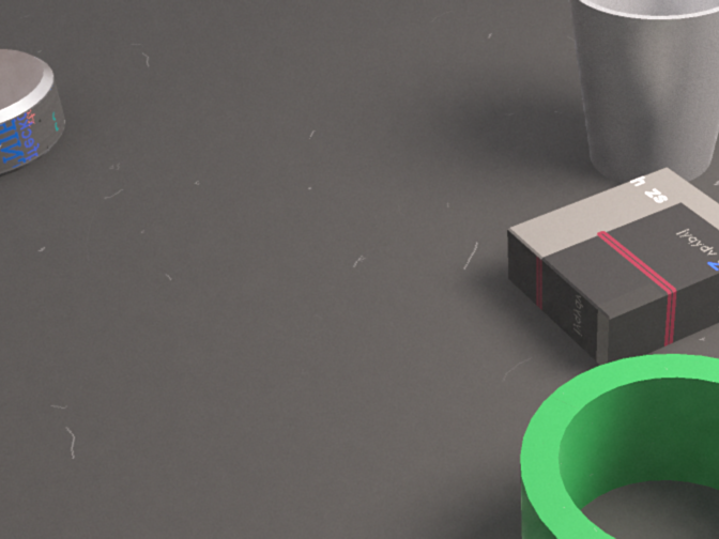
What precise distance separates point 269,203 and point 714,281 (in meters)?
0.215

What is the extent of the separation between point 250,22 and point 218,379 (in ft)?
1.043

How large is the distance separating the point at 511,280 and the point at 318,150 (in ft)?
0.481

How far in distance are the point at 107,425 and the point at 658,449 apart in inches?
8.14

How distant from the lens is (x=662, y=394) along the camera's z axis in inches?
16.52

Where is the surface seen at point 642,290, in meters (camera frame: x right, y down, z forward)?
(0.107, 0.008, 0.485)

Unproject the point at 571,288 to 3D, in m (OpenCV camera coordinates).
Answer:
(0.082, 0.007, 0.492)

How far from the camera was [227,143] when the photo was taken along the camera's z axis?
0.652 metres

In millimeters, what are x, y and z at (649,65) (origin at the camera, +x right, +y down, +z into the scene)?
(123, -86, 540)

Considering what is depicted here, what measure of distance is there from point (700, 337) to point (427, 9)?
0.325 meters

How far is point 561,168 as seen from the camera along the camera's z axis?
606mm

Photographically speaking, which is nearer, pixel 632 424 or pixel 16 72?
pixel 632 424

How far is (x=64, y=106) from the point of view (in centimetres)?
70.0

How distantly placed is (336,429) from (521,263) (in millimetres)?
108

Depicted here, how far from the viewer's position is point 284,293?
548 millimetres

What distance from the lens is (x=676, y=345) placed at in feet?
1.637

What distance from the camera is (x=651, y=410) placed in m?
0.424

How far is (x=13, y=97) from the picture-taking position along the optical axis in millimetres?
638

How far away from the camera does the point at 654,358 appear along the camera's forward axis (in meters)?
0.423
